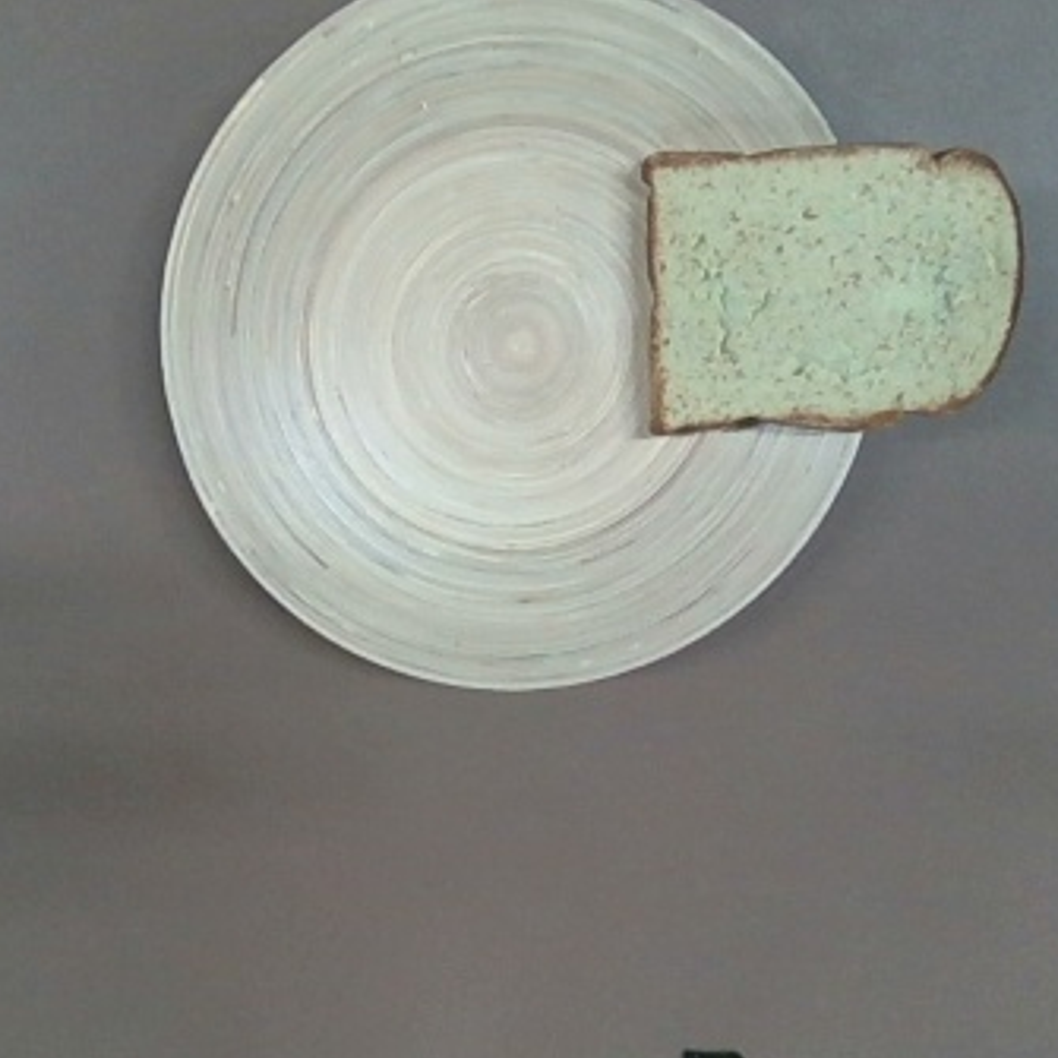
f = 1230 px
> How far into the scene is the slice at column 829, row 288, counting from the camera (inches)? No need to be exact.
~19in
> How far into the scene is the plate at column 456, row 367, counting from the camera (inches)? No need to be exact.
~22in
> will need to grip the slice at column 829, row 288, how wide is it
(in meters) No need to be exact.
~0.14m
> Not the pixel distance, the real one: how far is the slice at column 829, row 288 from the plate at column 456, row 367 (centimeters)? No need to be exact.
~16cm
